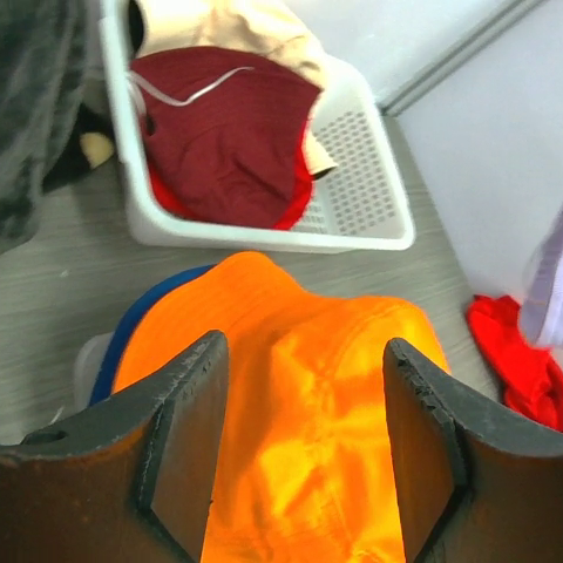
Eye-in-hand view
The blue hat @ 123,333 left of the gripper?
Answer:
Yes
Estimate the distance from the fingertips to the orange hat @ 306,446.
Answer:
Around 11 cm, I'd say.
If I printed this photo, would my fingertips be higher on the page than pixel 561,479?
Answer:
Yes.
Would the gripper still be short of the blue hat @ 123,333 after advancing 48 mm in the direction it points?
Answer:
Yes
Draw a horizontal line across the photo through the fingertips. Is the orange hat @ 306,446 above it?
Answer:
No.
